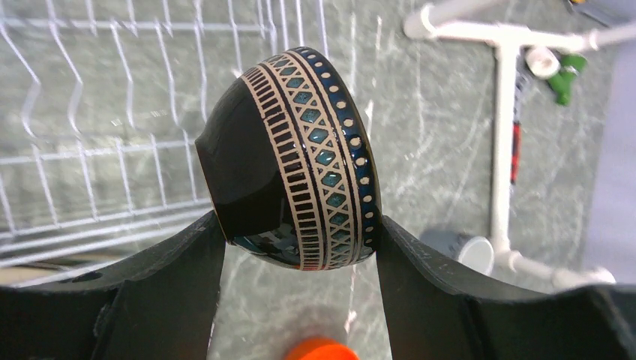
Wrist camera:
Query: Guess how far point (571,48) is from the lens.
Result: 0.562 metres
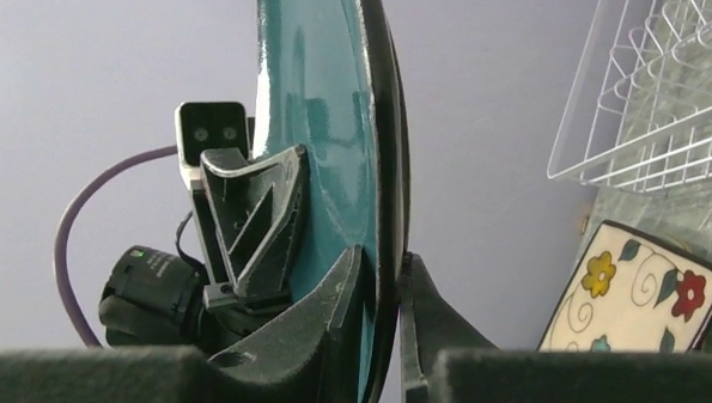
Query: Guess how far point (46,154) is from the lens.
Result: 0.713 metres
